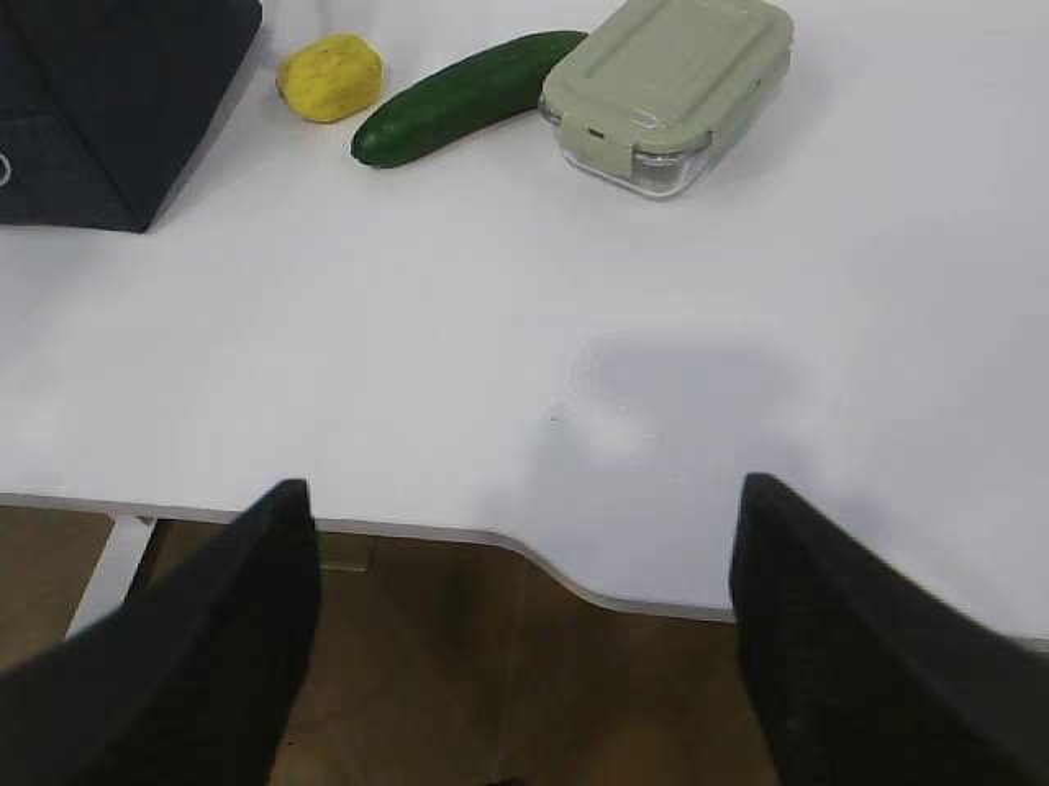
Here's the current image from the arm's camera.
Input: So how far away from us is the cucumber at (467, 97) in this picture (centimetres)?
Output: 48.9 centimetres
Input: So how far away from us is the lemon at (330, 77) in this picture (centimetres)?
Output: 51.2 centimetres
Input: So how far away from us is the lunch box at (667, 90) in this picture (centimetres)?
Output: 43.3 centimetres
